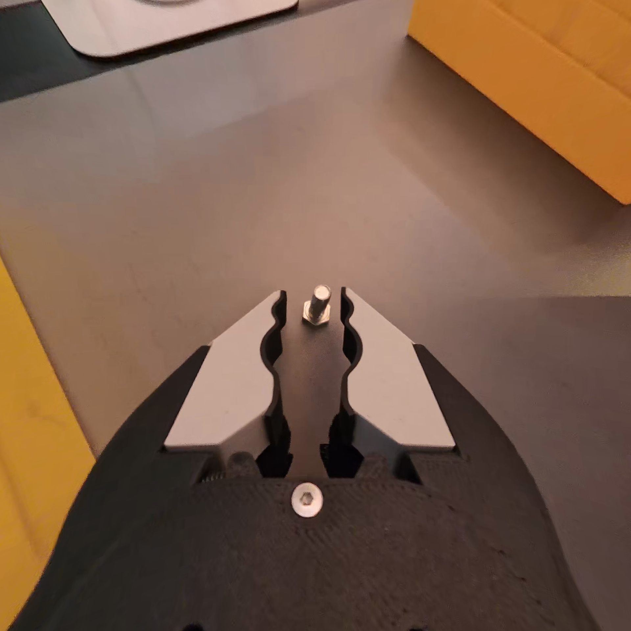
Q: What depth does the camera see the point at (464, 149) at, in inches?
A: around 9.0 in
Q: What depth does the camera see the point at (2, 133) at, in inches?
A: around 7.6 in
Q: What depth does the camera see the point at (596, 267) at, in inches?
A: around 7.9 in
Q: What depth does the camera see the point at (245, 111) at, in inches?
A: around 8.7 in
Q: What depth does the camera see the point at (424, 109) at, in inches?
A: around 9.5 in
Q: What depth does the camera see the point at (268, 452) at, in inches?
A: around 5.6 in
